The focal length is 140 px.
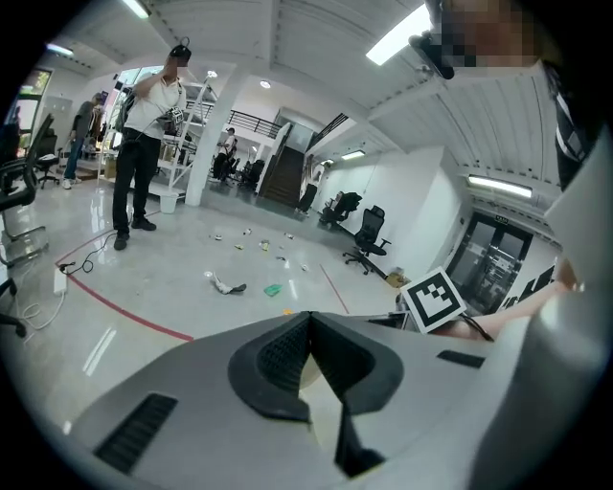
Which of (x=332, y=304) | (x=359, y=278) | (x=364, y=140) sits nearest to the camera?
(x=332, y=304)

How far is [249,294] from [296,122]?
8.487 meters

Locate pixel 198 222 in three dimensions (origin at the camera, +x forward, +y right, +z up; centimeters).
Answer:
(161.0, -140.3, 29.3)

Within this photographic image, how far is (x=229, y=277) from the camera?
1038mm

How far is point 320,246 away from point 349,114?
2594 millimetres

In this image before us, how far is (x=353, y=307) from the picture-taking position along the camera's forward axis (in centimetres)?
131.3

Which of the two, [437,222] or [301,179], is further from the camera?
[301,179]

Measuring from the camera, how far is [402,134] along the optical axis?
6.824 ft

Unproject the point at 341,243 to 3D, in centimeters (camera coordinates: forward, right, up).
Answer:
(301.5, 73.8, 3.0)

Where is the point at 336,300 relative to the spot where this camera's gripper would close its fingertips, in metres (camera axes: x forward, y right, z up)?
(1.211, 0.280, -0.488)

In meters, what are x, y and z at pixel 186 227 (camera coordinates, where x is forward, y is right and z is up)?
(1.371, -1.384, 0.204)

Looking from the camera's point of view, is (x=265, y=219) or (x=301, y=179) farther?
(x=301, y=179)

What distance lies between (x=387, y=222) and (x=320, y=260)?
5.673 feet

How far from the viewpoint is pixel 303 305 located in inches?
43.02

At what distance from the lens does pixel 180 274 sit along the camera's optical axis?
81.9cm

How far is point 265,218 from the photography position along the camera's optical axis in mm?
2530

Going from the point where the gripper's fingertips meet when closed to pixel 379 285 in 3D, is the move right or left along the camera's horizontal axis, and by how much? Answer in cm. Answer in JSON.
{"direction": "right", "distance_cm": 114.4}

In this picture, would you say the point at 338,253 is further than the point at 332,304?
Yes

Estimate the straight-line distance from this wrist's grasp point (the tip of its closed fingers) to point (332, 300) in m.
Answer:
1.315

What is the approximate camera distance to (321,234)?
2.883 m

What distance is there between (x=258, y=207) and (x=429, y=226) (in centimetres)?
325.8

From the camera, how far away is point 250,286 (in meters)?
1.051

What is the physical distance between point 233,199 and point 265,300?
205.0cm

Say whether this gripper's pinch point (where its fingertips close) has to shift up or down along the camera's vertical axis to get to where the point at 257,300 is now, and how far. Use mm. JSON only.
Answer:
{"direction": "down", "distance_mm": 339}

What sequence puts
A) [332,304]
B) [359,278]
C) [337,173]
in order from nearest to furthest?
[332,304] < [359,278] < [337,173]

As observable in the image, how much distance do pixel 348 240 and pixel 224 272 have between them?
2529 mm

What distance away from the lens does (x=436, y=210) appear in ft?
7.068
